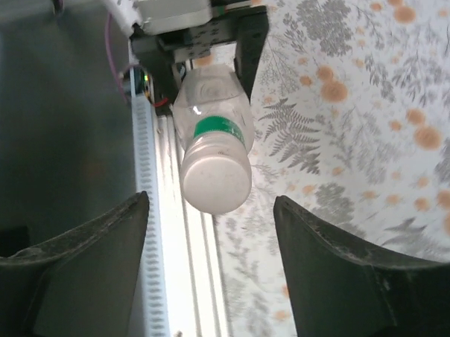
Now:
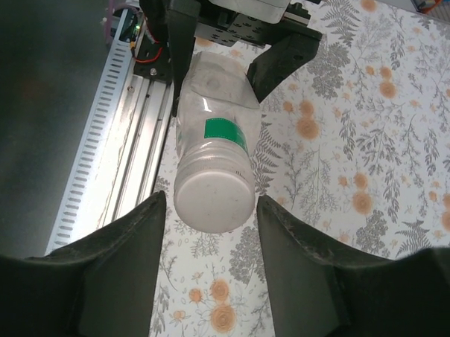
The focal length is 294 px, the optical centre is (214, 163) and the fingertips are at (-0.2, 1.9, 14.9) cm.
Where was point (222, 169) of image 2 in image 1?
[207, 155]
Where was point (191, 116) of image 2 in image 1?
[185, 126]
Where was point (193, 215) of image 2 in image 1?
[201, 201]
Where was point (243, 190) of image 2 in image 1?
[233, 165]
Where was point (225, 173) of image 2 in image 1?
[211, 157]
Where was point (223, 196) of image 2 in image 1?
[218, 177]
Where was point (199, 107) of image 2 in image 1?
[189, 117]
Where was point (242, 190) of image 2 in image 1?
[232, 165]
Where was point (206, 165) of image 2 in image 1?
[194, 157]
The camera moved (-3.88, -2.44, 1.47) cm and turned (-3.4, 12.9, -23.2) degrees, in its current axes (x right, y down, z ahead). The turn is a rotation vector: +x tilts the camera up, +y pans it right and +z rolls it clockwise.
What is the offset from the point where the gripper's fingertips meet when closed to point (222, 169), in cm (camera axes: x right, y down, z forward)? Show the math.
Match in image 1: (207, 155)
Lens distortion: small
With the camera's turn undone = (207, 155) rotated by (3.4, -12.9, 23.2) degrees = (148, 122)
Parallax in x = 148 - 222 = -74 px
Pixels from centre = 148 - 214 = -66 px
Depth = (focal length · move right - pixels from centre · move ahead) / parallax = (294 · (-3.88) - (-66) · 1.47) / (-74) = (-1140.72 - (-97.02)) / (-74) = -1043.7 / (-74) = 14.1 cm
Right of the camera = (x - centre x) · depth / focal length = (222 - 214) · 14.1 / 294 = 0.4 cm
Down from the camera = (y - centre y) · depth / focal length = (169 - 163) · 14.1 / 294 = 0.3 cm
Offset = (right, down, depth) - fingertips = (0.4, 0.3, 14.1) - (-0.2, 1.9, 14.9) = (0.6, -1.6, -0.8) cm
Between the fingers? maybe
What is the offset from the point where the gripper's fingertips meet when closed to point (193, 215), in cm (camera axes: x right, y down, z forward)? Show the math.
Match in image 1: (201, 201)
Lens distortion: small
With the camera's turn undone = (201, 201) rotated by (3.4, -12.9, 23.2) degrees = (124, 163)
Parallax in x = 124 - 193 = -69 px
Pixels from centre = 124 - 214 = -90 px
Depth = (focal length · move right - pixels from centre · move ahead) / parallax = (294 · (-3.88) - (-90) · 1.47) / (-69) = (-1140.72 - (-132.3)) / (-69) = -1008.42 / (-69) = 14.6 cm
Right of the camera = (x - centre x) · depth / focal length = (193 - 214) · 14.6 / 294 = -1.0 cm
Down from the camera = (y - centre y) · depth / focal length = (215 - 163) · 14.6 / 294 = 2.6 cm
Offset = (right, down, depth) - fingertips = (-1.0, 2.6, 14.6) - (-0.2, 1.9, 14.9) = (-0.8, 0.7, -0.3) cm
Between the fingers? yes
